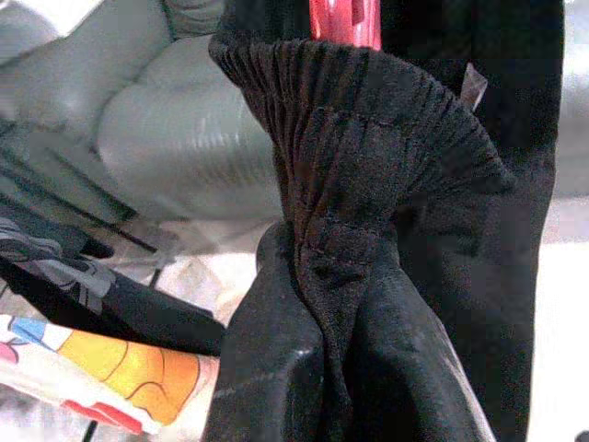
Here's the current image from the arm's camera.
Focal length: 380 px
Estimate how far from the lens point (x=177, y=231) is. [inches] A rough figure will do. Depth: 47 inches.
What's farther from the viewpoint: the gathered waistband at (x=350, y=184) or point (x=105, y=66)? Point (x=105, y=66) is further.
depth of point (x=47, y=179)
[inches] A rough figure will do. Close to 39 inches.
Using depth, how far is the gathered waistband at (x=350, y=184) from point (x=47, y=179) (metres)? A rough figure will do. I'd say 1.14 metres.
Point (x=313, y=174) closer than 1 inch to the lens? Nope
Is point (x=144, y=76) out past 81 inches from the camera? Nope
